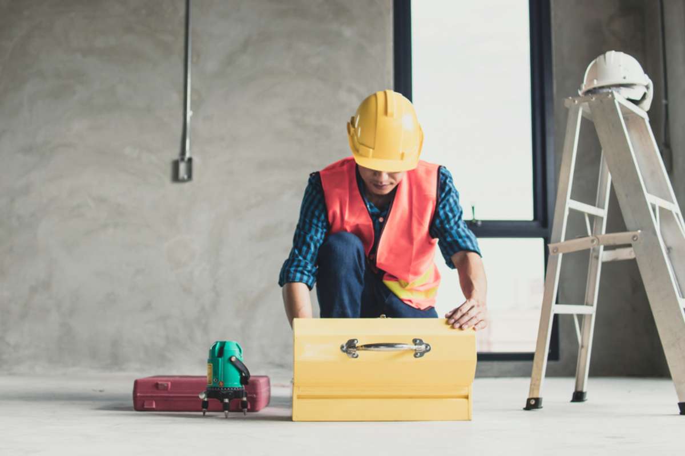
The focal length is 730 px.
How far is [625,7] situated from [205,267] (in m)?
2.93

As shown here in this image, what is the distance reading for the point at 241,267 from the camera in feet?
13.6

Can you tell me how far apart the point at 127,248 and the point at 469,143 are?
82.0 inches

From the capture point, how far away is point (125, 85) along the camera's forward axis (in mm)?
4246

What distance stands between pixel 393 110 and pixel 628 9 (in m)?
2.92

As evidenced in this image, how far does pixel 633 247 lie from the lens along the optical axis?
86.5 inches

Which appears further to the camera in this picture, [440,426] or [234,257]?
[234,257]

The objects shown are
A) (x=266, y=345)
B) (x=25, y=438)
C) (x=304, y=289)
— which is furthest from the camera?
(x=266, y=345)

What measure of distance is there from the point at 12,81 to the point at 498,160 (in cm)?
287

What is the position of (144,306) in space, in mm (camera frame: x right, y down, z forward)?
(-1112, 440, 4113)

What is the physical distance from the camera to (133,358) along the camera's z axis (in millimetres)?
4074

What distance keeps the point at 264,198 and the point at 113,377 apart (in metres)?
1.27

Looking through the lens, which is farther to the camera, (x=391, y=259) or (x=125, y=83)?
(x=125, y=83)

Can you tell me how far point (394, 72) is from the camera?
4297 mm

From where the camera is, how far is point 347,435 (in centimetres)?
160

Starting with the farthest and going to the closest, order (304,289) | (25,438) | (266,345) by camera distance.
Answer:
(266,345) > (304,289) > (25,438)

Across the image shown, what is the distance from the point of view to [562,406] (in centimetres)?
237

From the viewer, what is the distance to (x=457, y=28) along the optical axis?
442cm

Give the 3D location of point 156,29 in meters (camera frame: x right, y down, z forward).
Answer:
(-1.08, -1.16, 4.27)

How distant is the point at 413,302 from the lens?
7.69ft

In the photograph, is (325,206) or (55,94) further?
(55,94)

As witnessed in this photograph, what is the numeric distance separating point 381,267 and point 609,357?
245 cm

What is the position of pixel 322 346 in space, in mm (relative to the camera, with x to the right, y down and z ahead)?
(-49, 294, 1811)
